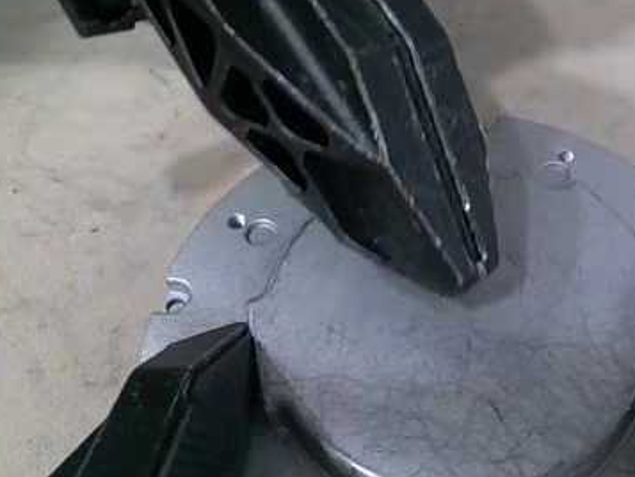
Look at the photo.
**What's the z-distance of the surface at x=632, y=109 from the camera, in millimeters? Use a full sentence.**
The surface at x=632, y=109 sits 170 mm from the camera.

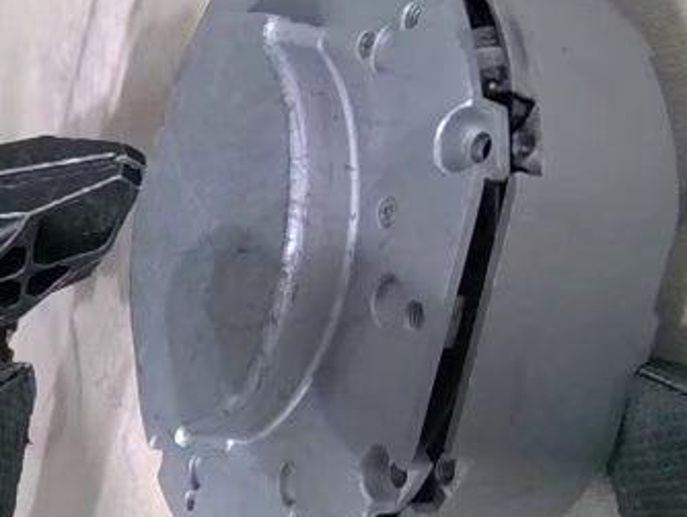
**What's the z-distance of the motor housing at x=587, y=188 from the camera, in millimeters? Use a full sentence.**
The motor housing at x=587, y=188 sits 81 mm from the camera.

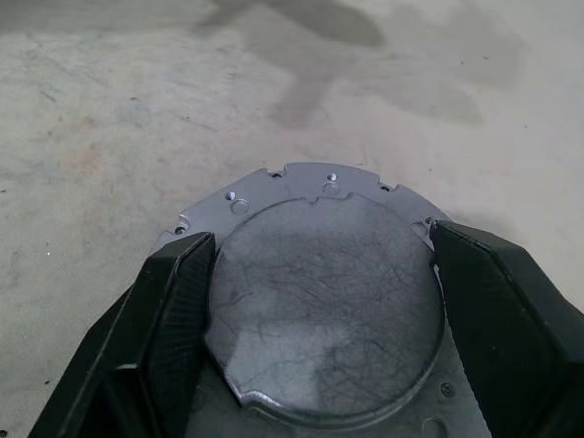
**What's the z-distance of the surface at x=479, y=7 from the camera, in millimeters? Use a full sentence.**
The surface at x=479, y=7 sits 231 mm from the camera.

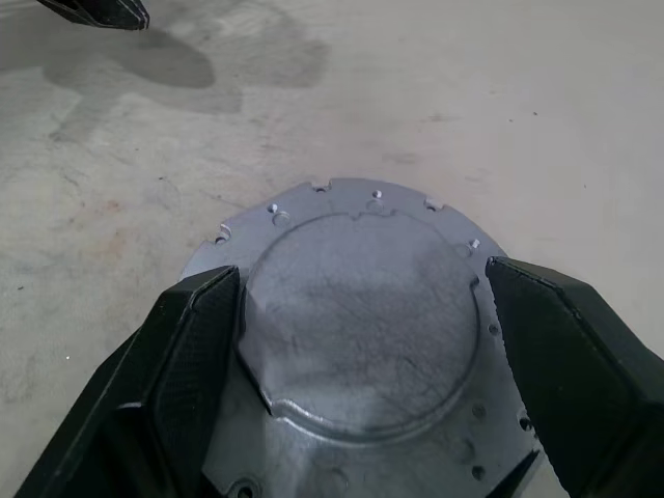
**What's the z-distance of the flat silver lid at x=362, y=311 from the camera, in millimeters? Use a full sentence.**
The flat silver lid at x=362, y=311 sits 96 mm from the camera.

